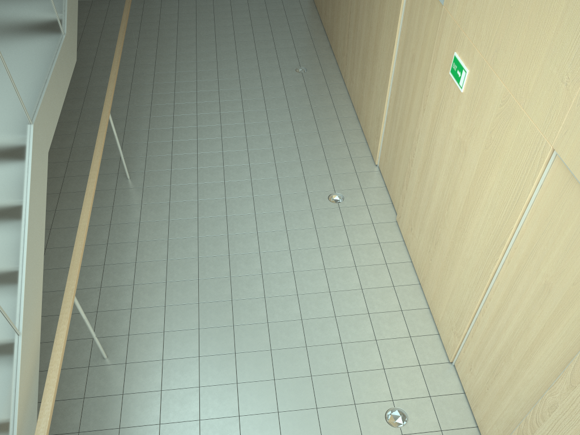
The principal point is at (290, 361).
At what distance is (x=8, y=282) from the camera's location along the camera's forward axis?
2.94m

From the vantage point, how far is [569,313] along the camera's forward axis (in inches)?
104

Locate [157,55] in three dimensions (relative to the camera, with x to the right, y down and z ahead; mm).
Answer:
(-2141, -4930, 7758)

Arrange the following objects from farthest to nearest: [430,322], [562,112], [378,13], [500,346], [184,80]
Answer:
[184,80], [378,13], [430,322], [500,346], [562,112]

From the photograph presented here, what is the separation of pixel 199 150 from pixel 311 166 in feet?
4.81

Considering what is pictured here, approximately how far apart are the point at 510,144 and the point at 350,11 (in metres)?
4.87

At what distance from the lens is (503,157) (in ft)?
10.1

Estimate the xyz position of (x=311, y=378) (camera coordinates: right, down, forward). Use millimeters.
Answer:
(189, 148, 4177)

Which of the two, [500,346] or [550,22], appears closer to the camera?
[550,22]

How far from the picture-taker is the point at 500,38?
9.81 feet

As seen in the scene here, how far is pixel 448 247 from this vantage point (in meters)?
4.06

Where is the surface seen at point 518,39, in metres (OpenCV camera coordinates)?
(1.33, -1.88, 2.81)

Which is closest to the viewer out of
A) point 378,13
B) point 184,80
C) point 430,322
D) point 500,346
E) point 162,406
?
point 500,346

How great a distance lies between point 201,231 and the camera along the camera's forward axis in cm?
529

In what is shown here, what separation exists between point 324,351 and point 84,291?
2462mm

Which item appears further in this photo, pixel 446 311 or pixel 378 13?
pixel 378 13

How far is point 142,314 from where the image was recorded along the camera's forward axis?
15.1ft

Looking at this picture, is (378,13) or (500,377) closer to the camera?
(500,377)

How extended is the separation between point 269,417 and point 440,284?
6.35ft

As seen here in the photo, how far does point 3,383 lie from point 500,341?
321 centimetres

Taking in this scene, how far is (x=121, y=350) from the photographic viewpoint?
4.35m

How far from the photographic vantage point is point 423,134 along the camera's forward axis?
4.36 meters

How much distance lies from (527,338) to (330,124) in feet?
15.6
